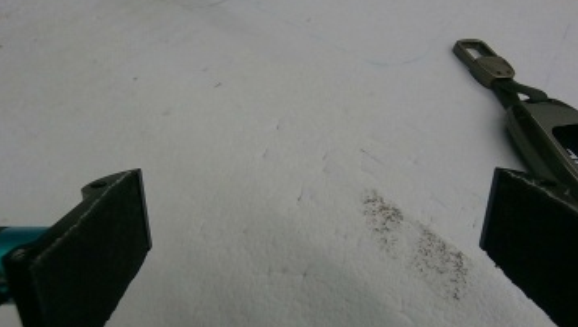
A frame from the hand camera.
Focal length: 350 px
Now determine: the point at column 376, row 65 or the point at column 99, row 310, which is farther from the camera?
point at column 376, row 65

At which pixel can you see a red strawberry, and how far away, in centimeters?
Can't see any red strawberry.

